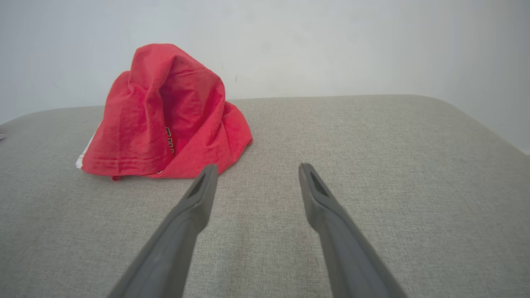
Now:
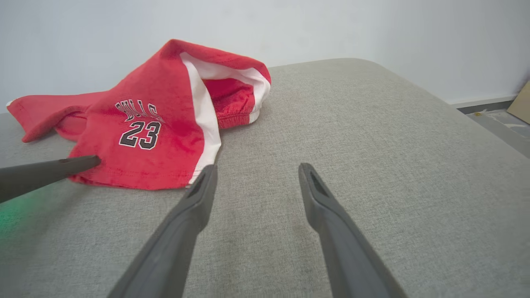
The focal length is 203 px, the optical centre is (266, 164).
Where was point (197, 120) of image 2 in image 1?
moved
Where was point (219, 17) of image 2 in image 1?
[292, 43]
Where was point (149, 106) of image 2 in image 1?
moved
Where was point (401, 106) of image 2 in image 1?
[492, 164]
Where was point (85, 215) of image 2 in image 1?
hidden
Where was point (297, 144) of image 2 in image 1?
[380, 192]
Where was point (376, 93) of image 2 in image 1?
[461, 144]
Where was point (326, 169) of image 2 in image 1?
[415, 228]
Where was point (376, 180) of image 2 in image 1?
[471, 251]
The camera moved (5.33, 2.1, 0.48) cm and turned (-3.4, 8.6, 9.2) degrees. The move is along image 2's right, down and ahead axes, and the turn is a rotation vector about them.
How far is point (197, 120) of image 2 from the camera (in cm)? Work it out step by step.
Same point in image 1: it moved, so can't triangulate
Estimated depth ≈ 19.3 cm
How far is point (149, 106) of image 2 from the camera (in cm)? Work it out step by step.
Same point in image 1: it moved, so can't triangulate
Estimated depth ≈ 19.7 cm
